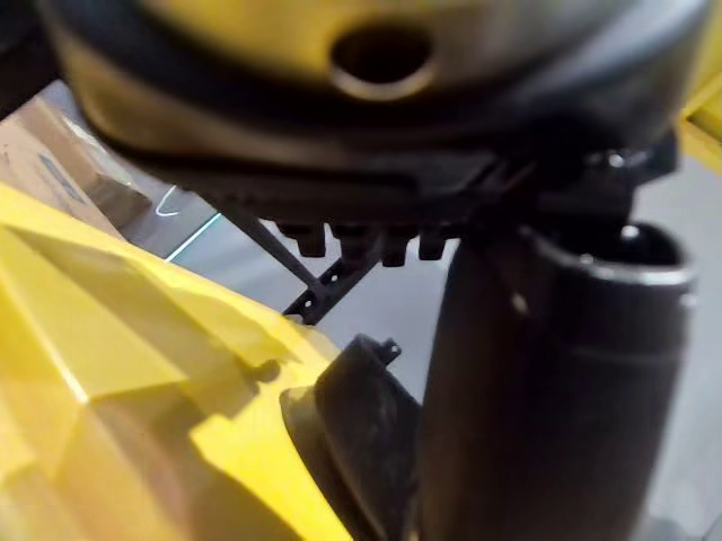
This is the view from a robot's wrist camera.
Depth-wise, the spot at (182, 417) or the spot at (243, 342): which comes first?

The spot at (182, 417) is closest.

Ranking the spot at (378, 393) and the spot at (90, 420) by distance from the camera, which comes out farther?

The spot at (378, 393) is more distant.

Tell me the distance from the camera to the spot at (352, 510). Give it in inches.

3.9 inches, roughly.

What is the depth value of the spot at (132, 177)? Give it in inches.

Close to 38.5 inches.

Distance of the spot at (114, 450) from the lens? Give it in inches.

2.5 inches or so.

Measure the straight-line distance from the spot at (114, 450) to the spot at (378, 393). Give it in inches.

Approximately 2.8 inches.

